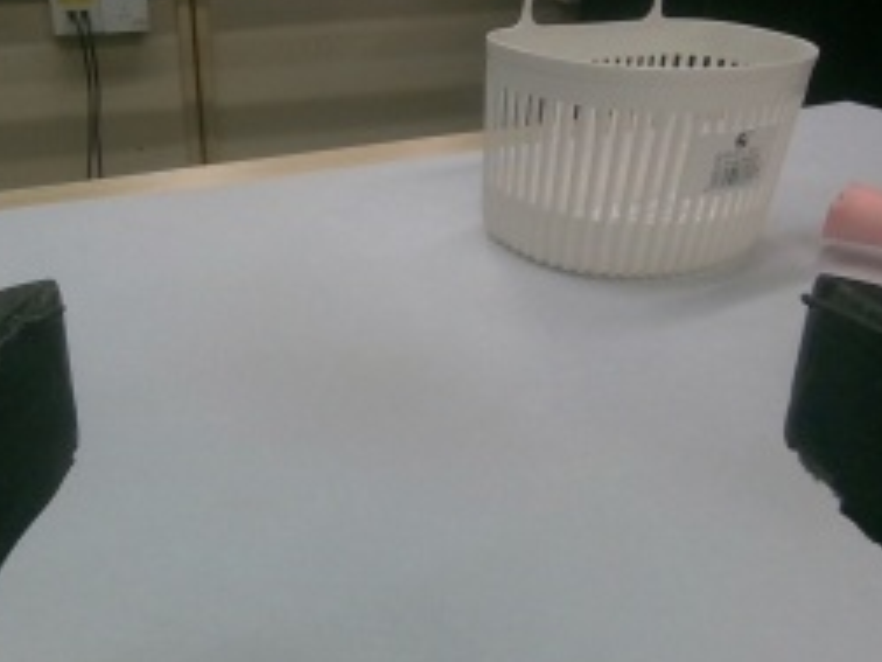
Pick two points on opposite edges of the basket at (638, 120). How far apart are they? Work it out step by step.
Physical span ≈ 14.2 cm
Edge pixels: (488, 60), (785, 153)
Span in the image = sqrt((785 - 488)^2 + (153 - 60)^2) = 311 px
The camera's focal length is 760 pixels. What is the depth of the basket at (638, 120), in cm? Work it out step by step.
Distance = focal length * physical span / span in the image = 760 * 14.2 / 311 = 34.7 cm
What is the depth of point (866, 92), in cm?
110.4
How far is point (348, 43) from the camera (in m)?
1.616
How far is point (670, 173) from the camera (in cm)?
32.7
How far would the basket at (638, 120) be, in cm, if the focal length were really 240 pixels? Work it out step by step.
Distance = focal length * physical span / span in the image = 240 * 14.2 / 311 = 11.0 cm
